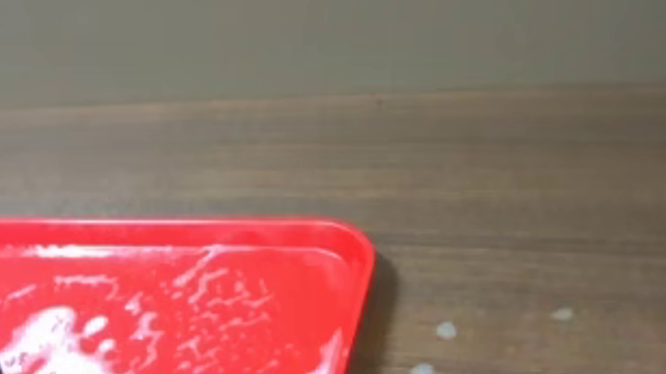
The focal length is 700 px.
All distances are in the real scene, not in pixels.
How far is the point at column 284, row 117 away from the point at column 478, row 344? That's roughly 327 millimeters.
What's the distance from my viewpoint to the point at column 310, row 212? The camera is 487 millimeters from the point at column 310, row 212.
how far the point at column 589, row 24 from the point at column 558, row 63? Around 41 millimeters, point to point.
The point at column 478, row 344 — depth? It's about 357 millimeters away.
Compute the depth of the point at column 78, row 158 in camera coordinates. 619 millimeters.
